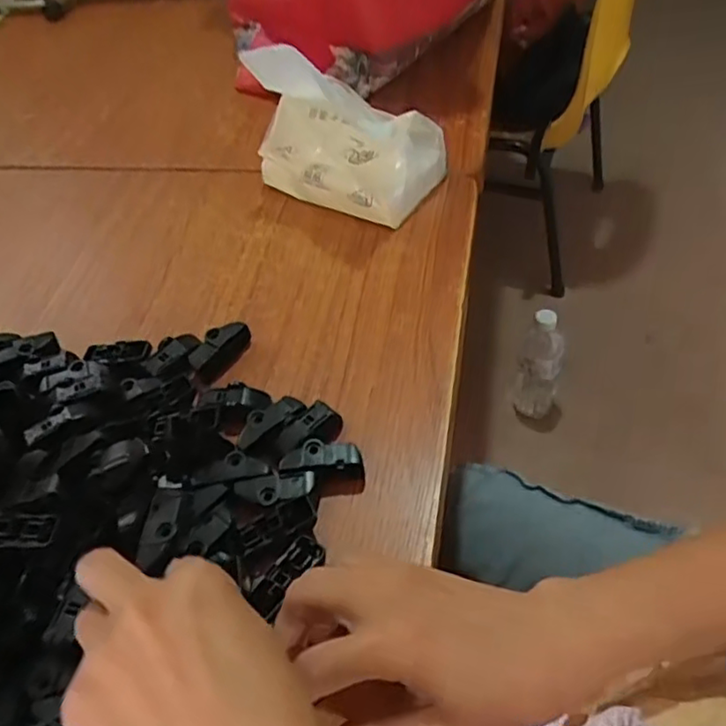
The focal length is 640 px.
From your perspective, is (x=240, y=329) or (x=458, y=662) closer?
(x=458, y=662)

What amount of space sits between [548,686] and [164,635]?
0.15 meters

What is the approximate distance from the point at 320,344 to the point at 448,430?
110mm

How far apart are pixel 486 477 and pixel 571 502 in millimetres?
69

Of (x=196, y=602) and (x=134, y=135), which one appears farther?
(x=134, y=135)

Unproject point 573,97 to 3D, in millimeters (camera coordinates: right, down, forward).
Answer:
(434, -549, 1331)

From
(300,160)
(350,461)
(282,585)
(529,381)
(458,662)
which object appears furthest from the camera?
(529,381)

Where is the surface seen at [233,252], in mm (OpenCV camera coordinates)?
(-102, -86, 503)

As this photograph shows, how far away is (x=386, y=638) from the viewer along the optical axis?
0.812 ft

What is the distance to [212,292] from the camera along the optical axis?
0.48 m

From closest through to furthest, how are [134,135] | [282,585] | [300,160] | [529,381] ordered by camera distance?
[282,585], [300,160], [134,135], [529,381]

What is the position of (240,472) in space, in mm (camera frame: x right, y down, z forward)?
(-67, 60, 354)

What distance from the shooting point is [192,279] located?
48.8 centimetres

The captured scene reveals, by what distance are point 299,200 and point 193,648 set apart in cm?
39.5

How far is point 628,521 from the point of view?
473mm

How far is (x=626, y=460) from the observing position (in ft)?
3.38

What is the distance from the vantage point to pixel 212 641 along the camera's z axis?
0.21 m

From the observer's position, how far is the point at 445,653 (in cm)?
24.7

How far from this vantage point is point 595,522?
478 mm

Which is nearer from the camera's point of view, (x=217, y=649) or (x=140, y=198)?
(x=217, y=649)

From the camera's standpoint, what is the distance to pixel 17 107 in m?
0.69

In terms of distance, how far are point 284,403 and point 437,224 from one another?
20.6 cm

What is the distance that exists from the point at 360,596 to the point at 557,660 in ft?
0.27
